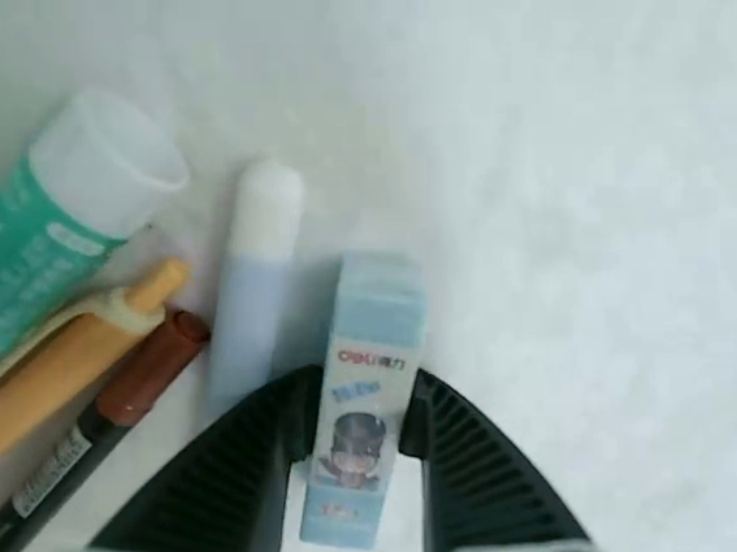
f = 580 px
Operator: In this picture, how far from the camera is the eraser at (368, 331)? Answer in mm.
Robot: approximately 108 millimetres
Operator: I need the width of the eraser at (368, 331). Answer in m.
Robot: approximately 0.017 metres
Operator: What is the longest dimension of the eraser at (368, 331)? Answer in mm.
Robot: approximately 66 millimetres
